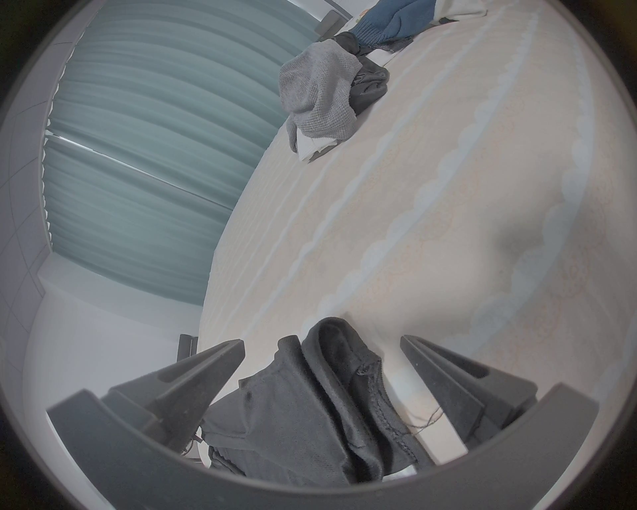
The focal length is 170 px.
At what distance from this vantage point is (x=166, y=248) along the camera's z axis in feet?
4.703

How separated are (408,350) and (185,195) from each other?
172.2 cm

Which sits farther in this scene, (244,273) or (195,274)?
(195,274)

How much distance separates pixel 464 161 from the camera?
0.083 m

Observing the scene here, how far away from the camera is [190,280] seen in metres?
1.811

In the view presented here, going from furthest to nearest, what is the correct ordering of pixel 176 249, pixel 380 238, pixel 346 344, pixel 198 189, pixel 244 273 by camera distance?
pixel 176 249 > pixel 198 189 > pixel 244 273 > pixel 380 238 > pixel 346 344

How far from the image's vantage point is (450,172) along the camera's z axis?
90mm

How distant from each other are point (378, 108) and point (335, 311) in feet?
0.808

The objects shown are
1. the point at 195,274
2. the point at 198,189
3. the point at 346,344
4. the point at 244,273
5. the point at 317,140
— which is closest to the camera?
the point at 346,344

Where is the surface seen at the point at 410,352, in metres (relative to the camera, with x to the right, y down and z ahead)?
(0.047, 0.049, 0.073)

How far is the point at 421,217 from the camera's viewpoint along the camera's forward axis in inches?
3.98

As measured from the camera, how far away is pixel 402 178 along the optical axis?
4.74 inches

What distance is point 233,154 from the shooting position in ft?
3.672

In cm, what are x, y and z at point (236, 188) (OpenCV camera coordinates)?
(-67.9, -55.0, 129.1)

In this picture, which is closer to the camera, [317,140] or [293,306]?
[293,306]

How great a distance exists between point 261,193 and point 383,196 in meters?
0.487

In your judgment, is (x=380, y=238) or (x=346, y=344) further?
(x=380, y=238)

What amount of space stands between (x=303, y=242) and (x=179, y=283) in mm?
2371

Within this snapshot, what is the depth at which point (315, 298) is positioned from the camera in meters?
0.156

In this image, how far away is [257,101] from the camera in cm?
92.7

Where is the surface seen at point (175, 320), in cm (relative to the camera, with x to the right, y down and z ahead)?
(-184.4, 85.0, 173.7)

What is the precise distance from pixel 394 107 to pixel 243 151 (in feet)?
4.357

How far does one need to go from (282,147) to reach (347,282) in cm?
59.8
